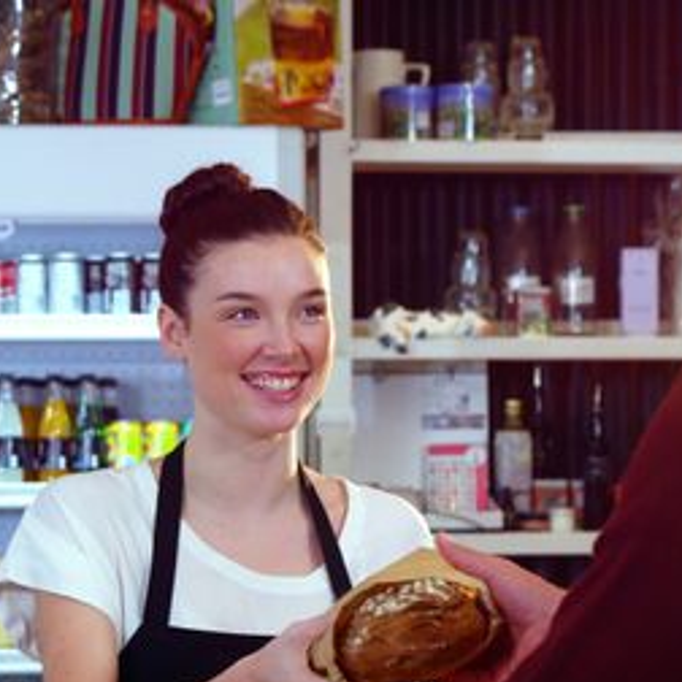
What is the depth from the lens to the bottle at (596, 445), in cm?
566.8
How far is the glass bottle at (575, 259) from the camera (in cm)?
550.8
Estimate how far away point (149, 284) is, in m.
5.055
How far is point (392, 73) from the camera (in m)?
5.367
